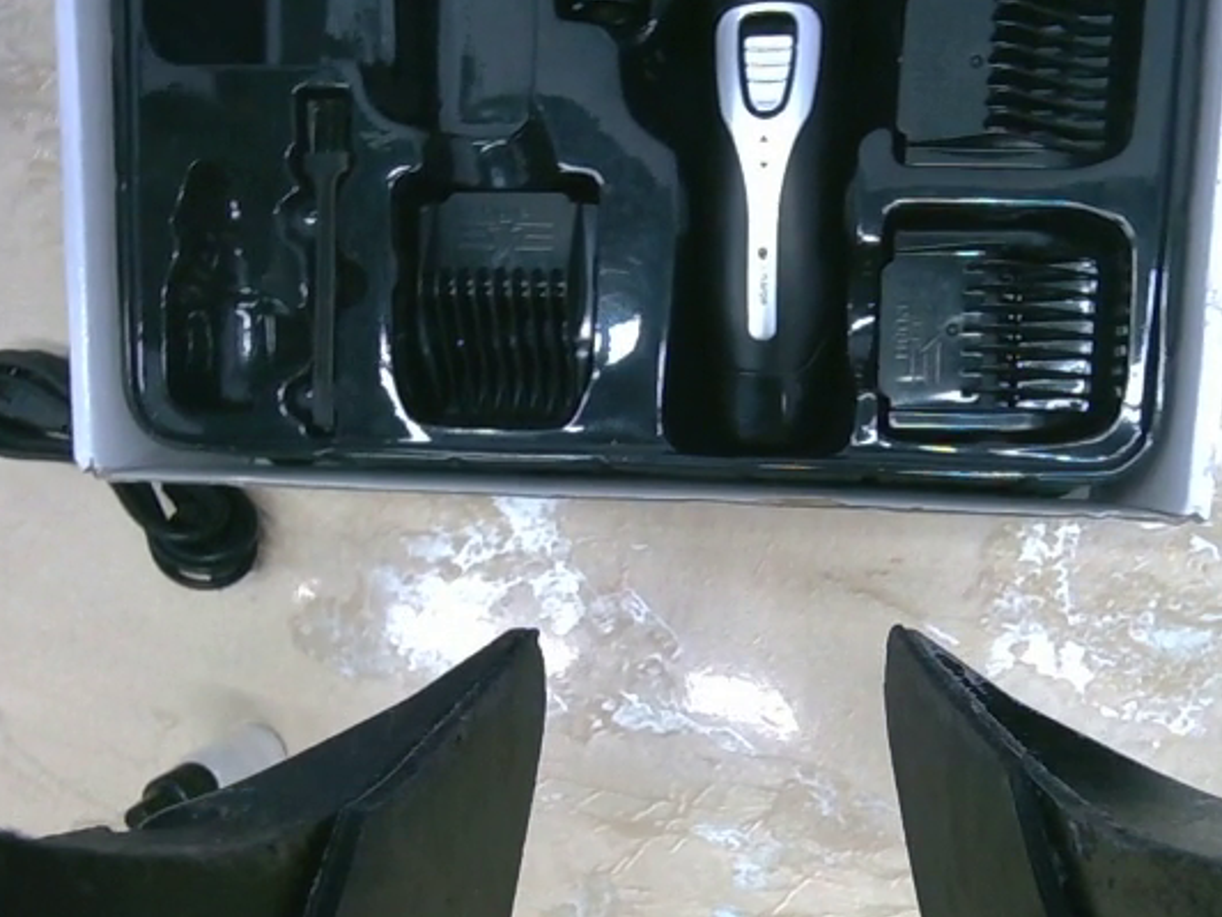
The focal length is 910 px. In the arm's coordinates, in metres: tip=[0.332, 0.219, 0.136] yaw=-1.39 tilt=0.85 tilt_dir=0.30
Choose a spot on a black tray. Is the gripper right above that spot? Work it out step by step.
Black tray: pixel (382, 67)
Where the gripper would land: (772, 585)
Error right in the image ≈ -0.091 m
Error up in the image ≈ 0.130 m
Image right, in the arm's axes = (cos(yaw), sin(yaw)) = (cos(-1.39), sin(-1.39)) = (0.180, -0.984)
Image up, in the arm's axes = (-sin(yaw), cos(yaw)) = (0.984, 0.180)
Move = error right * image right + error up * image up = -0.091 * (0.180, -0.984) + 0.130 * (0.984, 0.180) = (0.112, 0.113) m
Goal = tip + move = (0.332, 0.219) + (0.112, 0.113) = (0.444, 0.332) m
Distance to move = sqrt(0.112^2 + 0.113^2) = 0.159 m
Lined up (within 0.02 m)? 0.159 >= 0.02, so no
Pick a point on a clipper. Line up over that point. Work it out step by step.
Clipper: pixel (766, 205)
Where the gripper would land: (772, 585)
Error right in the image ≈ 0.003 m
Error up in the image ≈ 0.094 m
Image right, in the arm's axes = (cos(yaw), sin(yaw)) = (cos(-1.39), sin(-1.39)) = (0.180, -0.984)
Image up, in the arm's axes = (-sin(yaw), cos(yaw)) = (0.984, 0.180)
Move = error right * image right + error up * image up = 0.003 * (0.180, -0.984) + 0.094 * (0.984, 0.180) = (0.093, 0.014) m
Goal = tip + move = (0.332, 0.219) + (0.093, 0.014) = (0.425, 0.233) m
Distance to move = sqrt(0.093^2 + 0.014^2) = 0.094 m
Lined up already (within 0.02 m)? 0.094 >= 0.02, so no
